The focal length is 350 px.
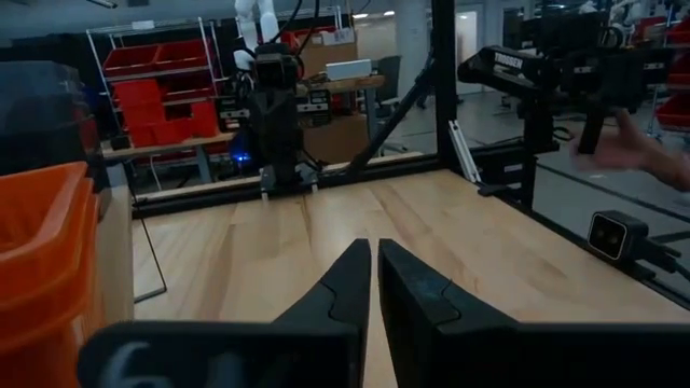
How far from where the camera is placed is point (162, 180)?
369.6 centimetres

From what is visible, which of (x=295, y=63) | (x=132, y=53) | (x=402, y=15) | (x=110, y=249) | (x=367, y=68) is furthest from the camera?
(x=402, y=15)

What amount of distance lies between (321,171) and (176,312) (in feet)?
1.55

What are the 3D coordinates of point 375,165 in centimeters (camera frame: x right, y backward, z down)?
(6.8, -83.8, -7.7)

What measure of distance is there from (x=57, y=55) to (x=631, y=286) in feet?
18.41

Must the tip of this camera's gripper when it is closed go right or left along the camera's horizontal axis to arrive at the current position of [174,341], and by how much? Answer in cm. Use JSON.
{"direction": "left", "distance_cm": 2.7}

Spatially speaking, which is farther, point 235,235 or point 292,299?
point 235,235

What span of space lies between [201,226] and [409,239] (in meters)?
0.39

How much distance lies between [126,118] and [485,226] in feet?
7.48

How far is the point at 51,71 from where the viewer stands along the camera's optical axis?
0.814 ft

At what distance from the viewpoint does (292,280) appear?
0.45 metres

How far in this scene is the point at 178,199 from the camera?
78.3 cm

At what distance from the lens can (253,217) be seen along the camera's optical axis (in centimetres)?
67.2

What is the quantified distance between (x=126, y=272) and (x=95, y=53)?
16.383 ft

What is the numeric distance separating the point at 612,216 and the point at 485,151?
48.1 centimetres

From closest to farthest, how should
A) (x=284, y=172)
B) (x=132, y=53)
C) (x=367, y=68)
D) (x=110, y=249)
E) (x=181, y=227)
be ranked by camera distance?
(x=110, y=249)
(x=181, y=227)
(x=284, y=172)
(x=367, y=68)
(x=132, y=53)

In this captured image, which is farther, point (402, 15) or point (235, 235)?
point (402, 15)

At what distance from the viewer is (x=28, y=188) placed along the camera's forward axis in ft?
0.47

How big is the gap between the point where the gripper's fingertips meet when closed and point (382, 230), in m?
0.45

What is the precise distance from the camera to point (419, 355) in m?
0.07

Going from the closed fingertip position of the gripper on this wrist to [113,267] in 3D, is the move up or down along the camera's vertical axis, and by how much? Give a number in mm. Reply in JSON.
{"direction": "down", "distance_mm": 25}

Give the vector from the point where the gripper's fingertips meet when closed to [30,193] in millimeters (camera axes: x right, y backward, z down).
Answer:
(-142, -34, -21)

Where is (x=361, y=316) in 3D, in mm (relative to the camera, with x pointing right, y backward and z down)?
(3, -62, 21)

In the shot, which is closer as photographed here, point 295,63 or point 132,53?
point 295,63

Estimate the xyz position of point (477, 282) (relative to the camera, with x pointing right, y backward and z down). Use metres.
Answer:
(0.150, -0.402, 0.099)

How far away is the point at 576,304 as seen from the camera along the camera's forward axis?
352 mm

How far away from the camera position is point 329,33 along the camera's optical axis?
106.62 inches
